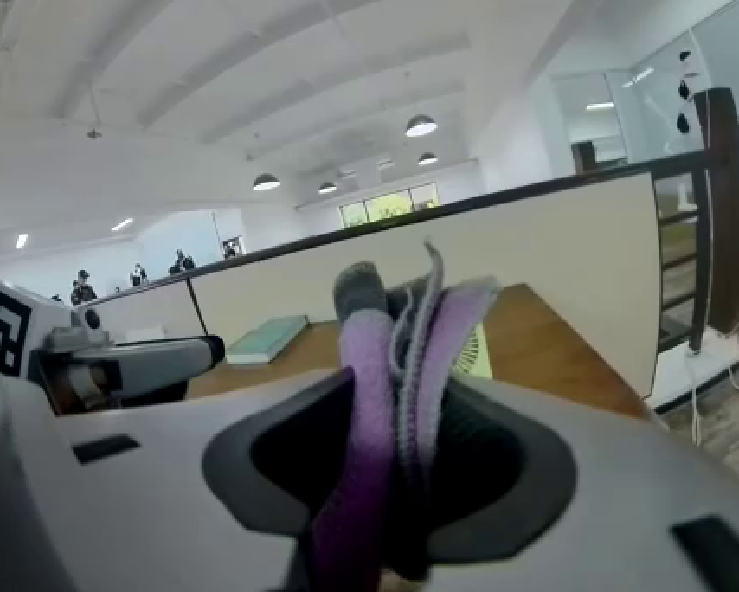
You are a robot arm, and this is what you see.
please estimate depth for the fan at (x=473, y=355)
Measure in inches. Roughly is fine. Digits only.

15

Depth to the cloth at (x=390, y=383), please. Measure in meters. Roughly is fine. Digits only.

0.10

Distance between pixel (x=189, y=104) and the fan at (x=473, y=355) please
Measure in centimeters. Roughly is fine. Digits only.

515

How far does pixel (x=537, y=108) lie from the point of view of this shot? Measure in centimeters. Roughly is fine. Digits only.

233

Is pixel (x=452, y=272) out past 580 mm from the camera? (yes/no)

yes

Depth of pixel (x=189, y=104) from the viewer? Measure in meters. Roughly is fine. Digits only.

3.09

